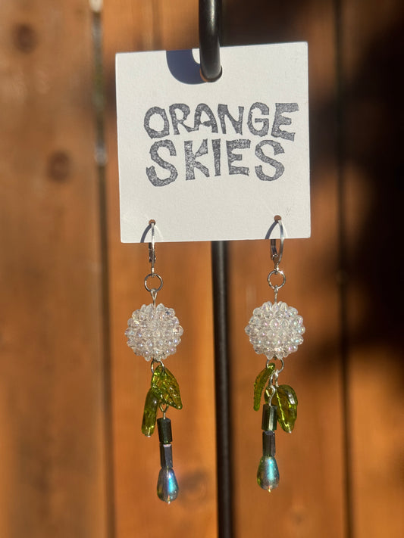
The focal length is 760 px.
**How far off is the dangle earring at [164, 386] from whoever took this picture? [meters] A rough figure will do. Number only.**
0.21

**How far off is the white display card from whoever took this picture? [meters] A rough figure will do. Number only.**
0.21

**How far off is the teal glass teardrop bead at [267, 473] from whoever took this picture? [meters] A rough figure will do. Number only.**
0.21

